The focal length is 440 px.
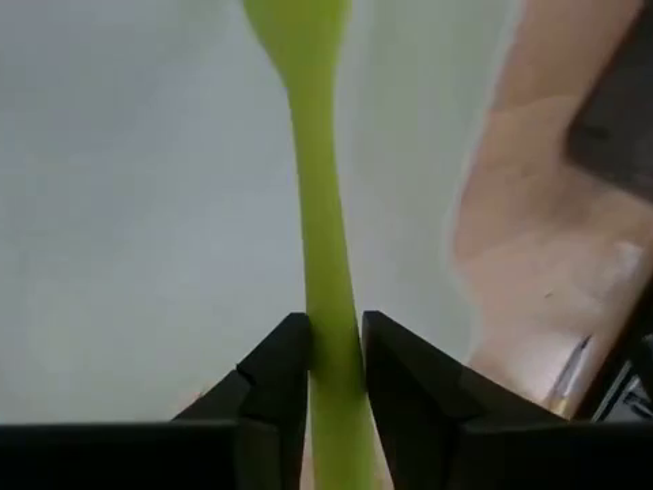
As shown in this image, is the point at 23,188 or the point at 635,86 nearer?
the point at 23,188

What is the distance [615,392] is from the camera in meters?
0.596

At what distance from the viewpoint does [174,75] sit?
0.129 m

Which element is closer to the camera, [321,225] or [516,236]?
[321,225]

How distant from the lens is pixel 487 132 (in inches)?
8.87

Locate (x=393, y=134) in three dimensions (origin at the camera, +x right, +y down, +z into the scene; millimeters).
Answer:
(28, -47, 192)

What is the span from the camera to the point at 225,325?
0.196m

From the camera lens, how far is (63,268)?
141 millimetres

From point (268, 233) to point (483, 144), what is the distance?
0.122 metres

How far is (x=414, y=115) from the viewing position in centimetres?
19.3

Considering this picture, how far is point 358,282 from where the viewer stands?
0.760ft

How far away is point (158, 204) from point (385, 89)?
0.099 m

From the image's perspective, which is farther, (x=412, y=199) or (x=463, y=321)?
(x=463, y=321)

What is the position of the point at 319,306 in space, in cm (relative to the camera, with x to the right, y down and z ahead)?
(-0.2, 1.4, 10.1)

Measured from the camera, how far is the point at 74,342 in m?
0.158

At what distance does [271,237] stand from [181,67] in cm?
7.7

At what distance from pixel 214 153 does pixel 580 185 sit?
257 millimetres

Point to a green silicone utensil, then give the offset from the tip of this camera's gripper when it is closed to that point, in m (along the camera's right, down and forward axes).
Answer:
(319, 204), offset (-0.003, -0.030, -0.001)
